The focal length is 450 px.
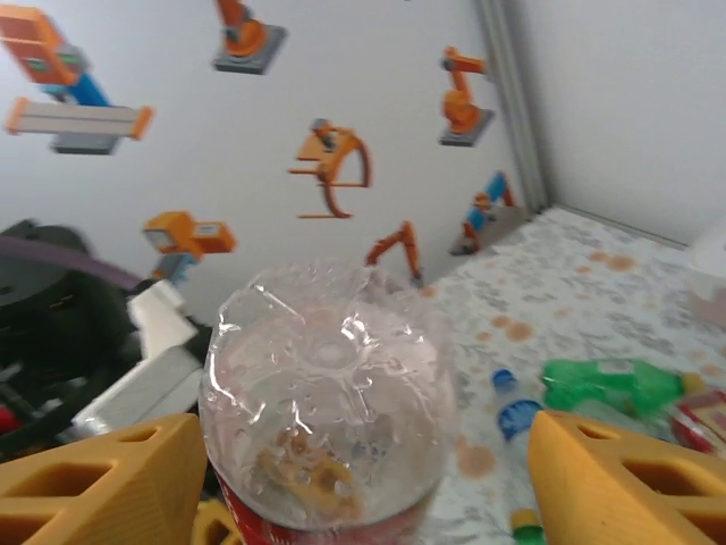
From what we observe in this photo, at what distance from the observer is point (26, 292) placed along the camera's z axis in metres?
0.191

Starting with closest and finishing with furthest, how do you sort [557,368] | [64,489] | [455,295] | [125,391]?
1. [64,489]
2. [125,391]
3. [557,368]
4. [455,295]

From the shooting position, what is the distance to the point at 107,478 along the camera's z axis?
0.066 m

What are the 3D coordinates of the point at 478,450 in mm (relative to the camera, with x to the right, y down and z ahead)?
(142, 222, 553)

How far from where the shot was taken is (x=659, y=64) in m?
0.606

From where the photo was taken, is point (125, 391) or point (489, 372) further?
point (489, 372)

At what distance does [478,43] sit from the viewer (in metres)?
0.806

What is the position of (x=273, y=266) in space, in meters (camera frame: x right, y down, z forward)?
(-0.167, -0.010, 0.829)

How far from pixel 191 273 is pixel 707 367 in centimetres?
75.9

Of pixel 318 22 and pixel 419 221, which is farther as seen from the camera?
pixel 419 221

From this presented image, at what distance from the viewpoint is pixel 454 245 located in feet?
3.147

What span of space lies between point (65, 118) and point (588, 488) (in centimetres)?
77.8

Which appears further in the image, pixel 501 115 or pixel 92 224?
pixel 501 115

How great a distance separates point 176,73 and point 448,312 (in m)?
0.580

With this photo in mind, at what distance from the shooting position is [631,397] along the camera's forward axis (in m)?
0.479

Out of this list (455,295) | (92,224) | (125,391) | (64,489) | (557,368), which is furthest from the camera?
(455,295)

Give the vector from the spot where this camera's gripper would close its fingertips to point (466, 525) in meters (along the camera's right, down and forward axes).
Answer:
(0.112, 0.244, 0.394)

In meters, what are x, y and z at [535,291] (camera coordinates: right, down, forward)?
(0.284, 0.033, 0.737)

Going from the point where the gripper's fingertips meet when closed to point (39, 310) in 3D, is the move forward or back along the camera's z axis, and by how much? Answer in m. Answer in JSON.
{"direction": "forward", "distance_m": 0.101}

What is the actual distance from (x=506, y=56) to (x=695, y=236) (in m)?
0.444

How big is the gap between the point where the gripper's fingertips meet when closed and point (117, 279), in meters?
0.183

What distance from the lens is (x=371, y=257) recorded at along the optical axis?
2.947 feet

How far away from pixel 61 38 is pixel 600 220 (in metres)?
0.904

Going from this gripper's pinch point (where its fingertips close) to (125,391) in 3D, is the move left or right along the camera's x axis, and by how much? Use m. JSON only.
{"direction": "left", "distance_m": 0.086}

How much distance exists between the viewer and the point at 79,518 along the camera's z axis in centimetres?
5.7

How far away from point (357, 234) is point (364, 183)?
0.326 ft

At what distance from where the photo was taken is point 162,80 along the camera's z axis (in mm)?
663
